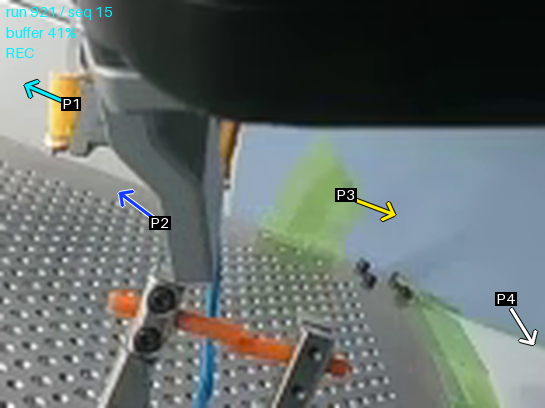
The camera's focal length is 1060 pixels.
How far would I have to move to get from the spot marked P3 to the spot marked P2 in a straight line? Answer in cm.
Roughly 25.3 centimeters
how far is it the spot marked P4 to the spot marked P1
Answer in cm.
Roughly 66.6 centimeters
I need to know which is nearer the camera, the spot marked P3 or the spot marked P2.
The spot marked P2
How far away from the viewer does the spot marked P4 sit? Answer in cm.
Roughly 91.1 centimeters
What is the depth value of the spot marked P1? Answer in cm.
Roughly 125.0 centimeters
